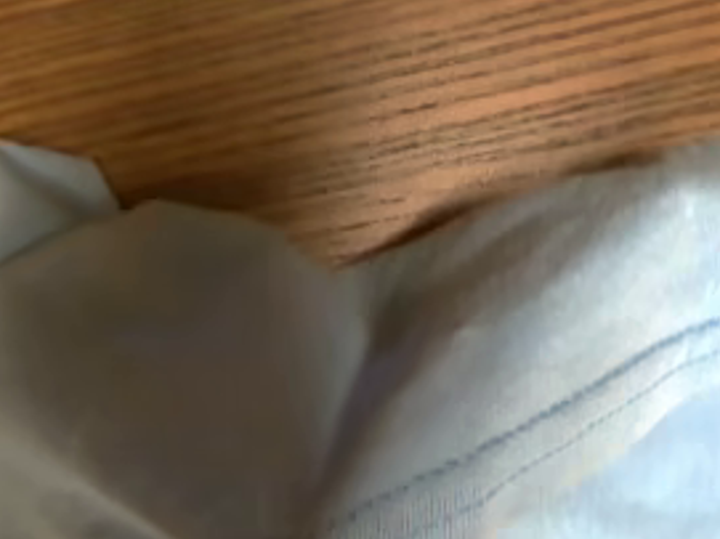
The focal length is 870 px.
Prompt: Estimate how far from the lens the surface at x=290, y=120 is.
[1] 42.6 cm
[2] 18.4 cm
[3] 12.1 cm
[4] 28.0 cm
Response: [2] 18.4 cm

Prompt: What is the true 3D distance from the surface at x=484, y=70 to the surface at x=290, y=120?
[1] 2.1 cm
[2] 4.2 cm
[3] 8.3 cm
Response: [2] 4.2 cm

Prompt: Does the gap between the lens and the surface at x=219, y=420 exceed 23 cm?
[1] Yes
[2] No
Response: [2] No

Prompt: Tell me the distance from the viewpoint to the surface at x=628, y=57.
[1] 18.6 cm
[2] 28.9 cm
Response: [1] 18.6 cm

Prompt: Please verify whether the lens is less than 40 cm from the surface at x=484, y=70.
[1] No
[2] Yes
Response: [2] Yes

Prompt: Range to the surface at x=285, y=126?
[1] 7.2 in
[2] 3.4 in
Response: [1] 7.2 in

